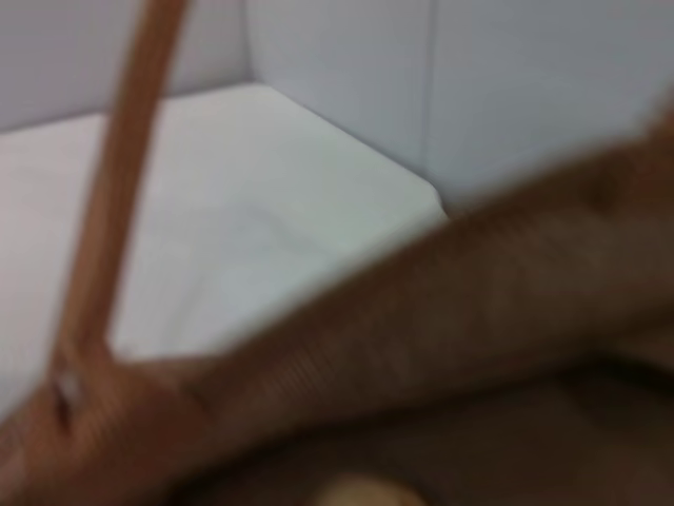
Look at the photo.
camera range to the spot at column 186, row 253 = 48.5 centimetres.
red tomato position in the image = Not in view.
